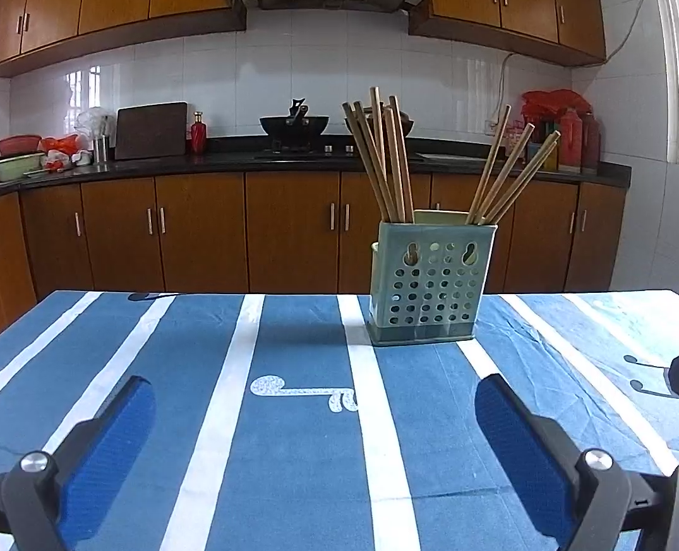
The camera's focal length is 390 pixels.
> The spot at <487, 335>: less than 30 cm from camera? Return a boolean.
False
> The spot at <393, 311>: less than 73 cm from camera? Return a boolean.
True
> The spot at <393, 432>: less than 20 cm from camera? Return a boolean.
False
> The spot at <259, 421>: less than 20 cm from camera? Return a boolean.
False
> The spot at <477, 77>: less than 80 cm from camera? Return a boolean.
False
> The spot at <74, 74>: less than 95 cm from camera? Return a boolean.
False
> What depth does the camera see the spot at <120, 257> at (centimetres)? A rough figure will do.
149 cm
